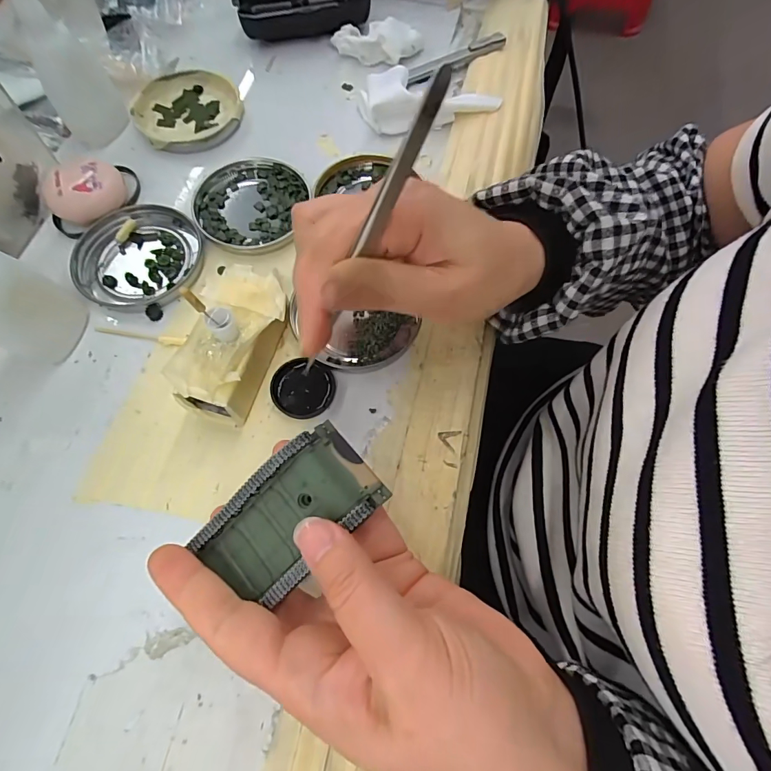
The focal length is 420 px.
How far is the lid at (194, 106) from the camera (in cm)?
32.7
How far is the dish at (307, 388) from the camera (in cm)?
24.5
